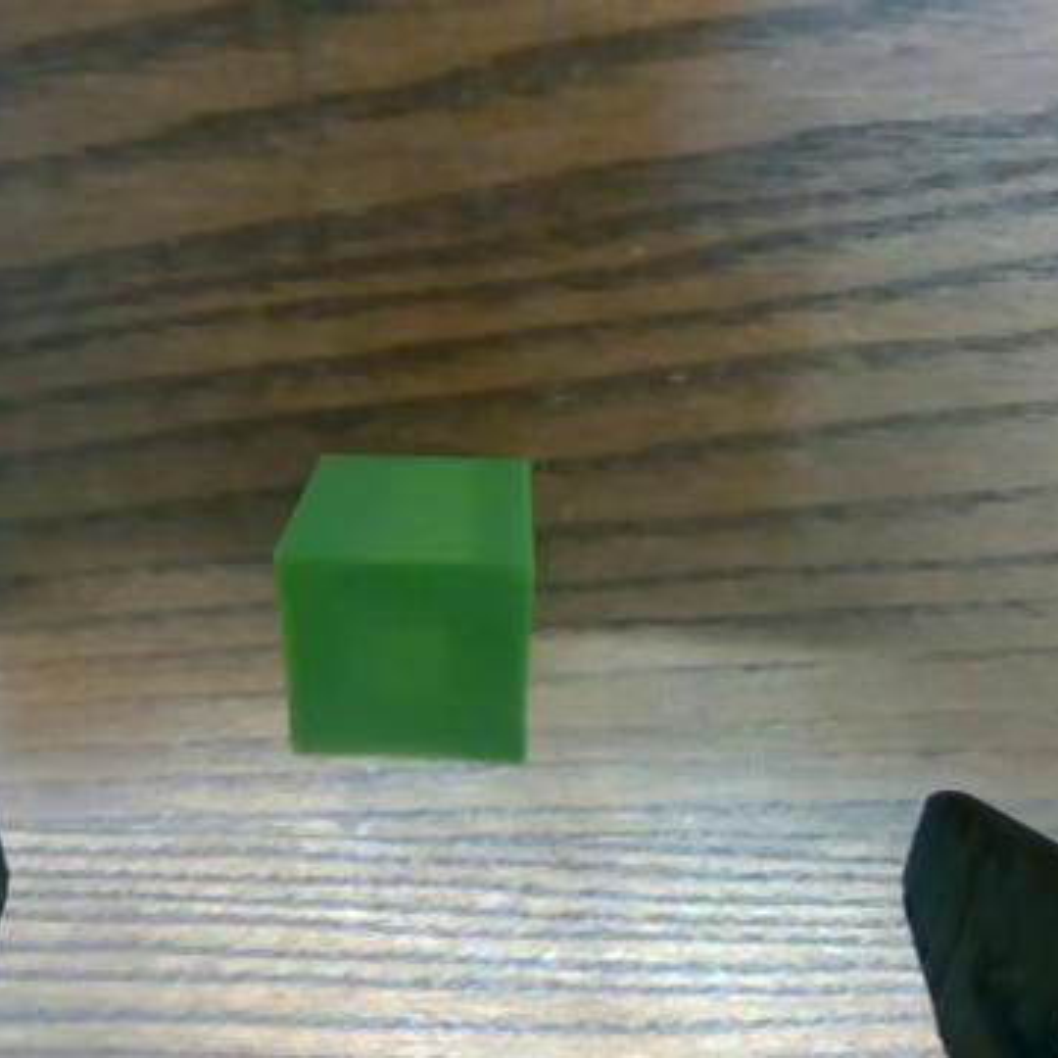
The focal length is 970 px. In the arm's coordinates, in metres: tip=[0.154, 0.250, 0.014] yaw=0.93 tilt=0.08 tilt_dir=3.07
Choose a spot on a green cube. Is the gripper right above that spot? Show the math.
Green cube: at (407, 606)
Going straight down, the gripper lands at: (463, 794)
Gap right in the image ≈ -0.007 m
Gap up in the image ≈ 0.022 m
Image right, in the arm's axes = (cos(yaw), sin(yaw)) = (cos(0.93), sin(0.93)) = (0.598, 0.802)
Image up, in the arm's axes = (-sin(yaw), cos(yaw)) = (-0.802, 0.598)
Move = gap right × image right + gap up × image up = -0.007 × (0.598, 0.802) + 0.022 × (-0.802, 0.598) = (-0.022, 0.008) m
Target = tip + move = (0.154, 0.250) + (-0.022, 0.008) = (0.132, 0.258) m
Distance to move = √((-0.022)² + 0.008²) = 0.023 m
Lined up (within 0.02 m)? 0.023 ≥ 0.02, so no
